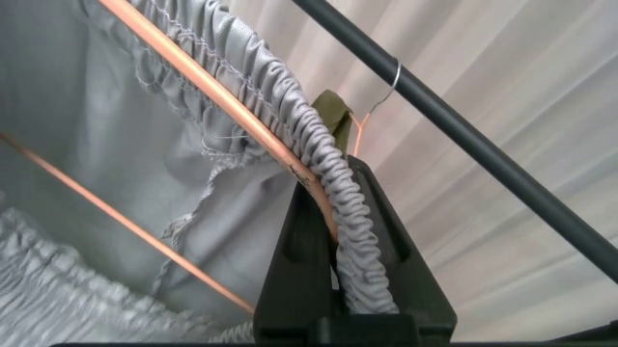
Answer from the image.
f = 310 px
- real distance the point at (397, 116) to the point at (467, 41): 28.4 cm
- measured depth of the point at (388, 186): 112.5 cm
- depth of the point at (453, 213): 101.5 cm
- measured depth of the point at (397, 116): 100.7 cm
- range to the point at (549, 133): 76.6 cm
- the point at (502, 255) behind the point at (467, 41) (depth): 15.8 cm
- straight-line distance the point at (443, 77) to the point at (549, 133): 30.2 cm
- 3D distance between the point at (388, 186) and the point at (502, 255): 42.0 cm
